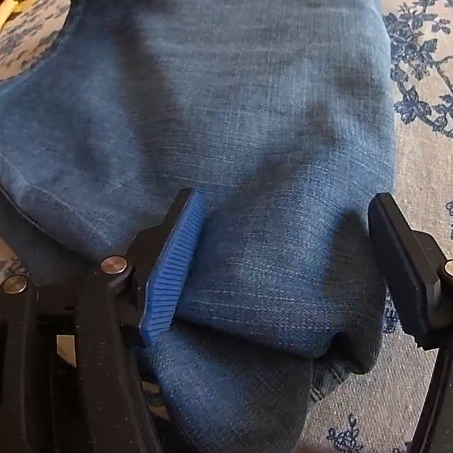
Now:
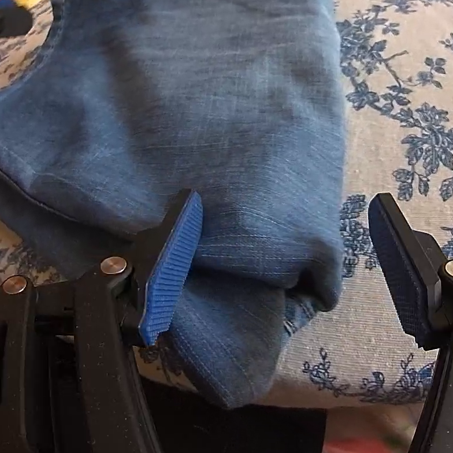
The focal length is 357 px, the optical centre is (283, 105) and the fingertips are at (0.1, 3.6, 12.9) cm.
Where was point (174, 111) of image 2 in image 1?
[193, 130]
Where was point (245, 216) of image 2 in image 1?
[270, 275]
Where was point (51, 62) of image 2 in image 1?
[64, 50]
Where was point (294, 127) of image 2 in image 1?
[335, 154]
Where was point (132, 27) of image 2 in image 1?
[149, 14]
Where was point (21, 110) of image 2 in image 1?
[24, 106]
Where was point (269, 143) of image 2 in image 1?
[303, 177]
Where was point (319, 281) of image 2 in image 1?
[355, 343]
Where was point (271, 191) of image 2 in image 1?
[302, 243]
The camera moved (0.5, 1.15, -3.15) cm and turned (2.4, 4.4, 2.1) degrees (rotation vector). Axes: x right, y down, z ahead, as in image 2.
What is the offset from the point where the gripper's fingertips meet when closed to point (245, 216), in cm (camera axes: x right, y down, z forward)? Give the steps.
Match in image 1: (270, 275)
Lens distortion: too large to triangulate
Estimated depth ≈ 12.2 cm
Right of the camera = (x - centre x) · depth / focal length = (245 - 283) · 12.2 / 357 = -1.3 cm
Down from the camera = (y - centre y) · depth / focal length = (216 - 105) · 12.2 / 357 = 3.8 cm
From the fingertips = (right, down, depth) - fingertips = (-1.3, 3.8, 12.2) - (0.1, 3.6, 12.9) = (-1.4, 0.2, -0.7) cm
Would closing now pinch that exact spot? yes
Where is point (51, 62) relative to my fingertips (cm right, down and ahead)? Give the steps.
Match in image 1: (64, 50)
Lens distortion: too large to triangulate
Estimated depth ≈ 25.0 cm
Right of the camera ≈ -19.3 cm
Down from the camera ≈ -3.6 cm
From the fingertips = (right, down, depth) - fingertips = (-19.3, -3.6, 25.0) - (0.1, 3.6, 12.9) = (-19.4, -7.2, 12.1) cm
Would closing now pinch that exact spot? no
